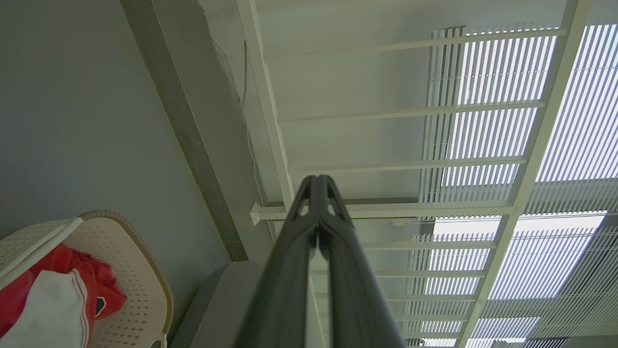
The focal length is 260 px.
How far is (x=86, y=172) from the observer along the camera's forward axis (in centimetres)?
46.5

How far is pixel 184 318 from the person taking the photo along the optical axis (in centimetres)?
65.6

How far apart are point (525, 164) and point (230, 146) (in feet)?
3.223

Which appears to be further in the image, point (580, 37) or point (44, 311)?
point (580, 37)

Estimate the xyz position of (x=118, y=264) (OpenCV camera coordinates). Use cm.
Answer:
(-33.9, 16.1, 44.0)

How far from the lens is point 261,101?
77.3 centimetres

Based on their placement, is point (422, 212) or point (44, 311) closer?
point (44, 311)

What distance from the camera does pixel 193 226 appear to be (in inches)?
30.86

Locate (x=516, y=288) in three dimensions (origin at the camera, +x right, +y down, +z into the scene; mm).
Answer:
(1144, 632, 1362)

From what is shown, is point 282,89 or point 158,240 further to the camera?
point 282,89

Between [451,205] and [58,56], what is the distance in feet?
3.837

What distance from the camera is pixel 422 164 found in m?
0.845

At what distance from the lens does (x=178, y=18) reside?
0.632m

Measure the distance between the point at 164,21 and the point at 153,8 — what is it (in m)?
0.036

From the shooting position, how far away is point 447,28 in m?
0.815

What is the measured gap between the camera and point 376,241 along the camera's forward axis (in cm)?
120.8

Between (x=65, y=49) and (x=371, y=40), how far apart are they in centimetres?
82.2

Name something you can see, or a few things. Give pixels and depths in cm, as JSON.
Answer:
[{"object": "basket", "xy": [146, 282], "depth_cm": 46.4}]
